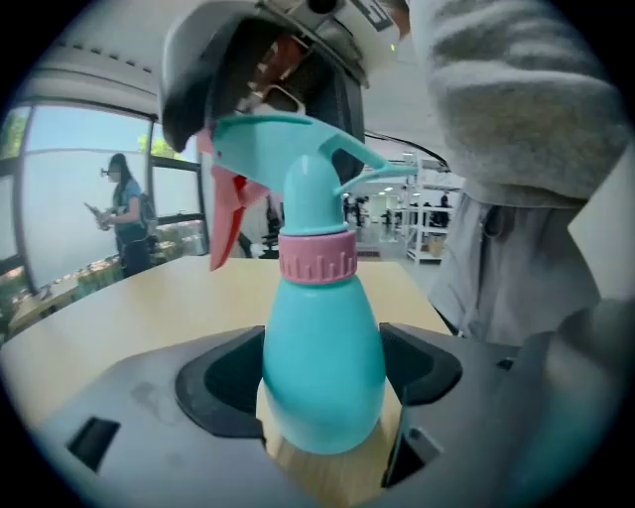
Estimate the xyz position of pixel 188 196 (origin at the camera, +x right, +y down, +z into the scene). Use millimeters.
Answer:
(-2099, -881, 1818)

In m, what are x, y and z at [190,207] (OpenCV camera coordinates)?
(-2.090, -0.717, 1.884)

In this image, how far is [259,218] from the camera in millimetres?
2722

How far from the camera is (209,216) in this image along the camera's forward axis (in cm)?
215.3

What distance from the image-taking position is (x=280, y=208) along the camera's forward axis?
345.4 cm

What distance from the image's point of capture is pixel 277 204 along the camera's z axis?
3.382m

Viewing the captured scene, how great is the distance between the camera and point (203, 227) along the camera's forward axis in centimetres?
218.1

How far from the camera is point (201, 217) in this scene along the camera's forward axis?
6.936 ft

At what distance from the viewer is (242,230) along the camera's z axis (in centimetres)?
229.6

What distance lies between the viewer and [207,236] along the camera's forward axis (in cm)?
226.2

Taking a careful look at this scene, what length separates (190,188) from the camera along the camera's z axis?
71.93 inches
